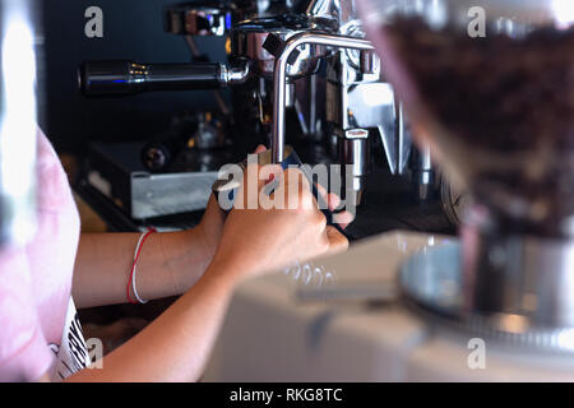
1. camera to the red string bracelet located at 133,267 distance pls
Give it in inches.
~36.1 in.
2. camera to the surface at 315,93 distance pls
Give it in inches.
~46.8 in.
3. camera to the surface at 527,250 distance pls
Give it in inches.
~18.6 in.
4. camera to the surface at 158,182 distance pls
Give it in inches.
~44.5 in.
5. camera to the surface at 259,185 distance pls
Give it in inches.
~27.9 in.
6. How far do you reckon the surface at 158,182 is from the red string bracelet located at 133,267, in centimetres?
~22.6 cm.
